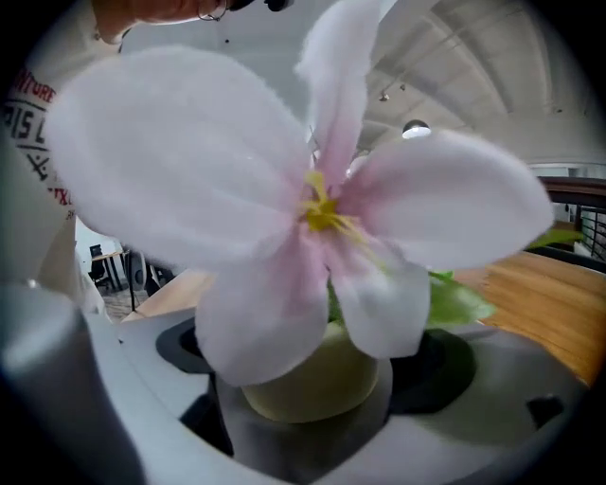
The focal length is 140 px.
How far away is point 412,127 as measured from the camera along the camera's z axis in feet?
5.57

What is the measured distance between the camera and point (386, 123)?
11.305ft

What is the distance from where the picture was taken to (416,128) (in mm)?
1659
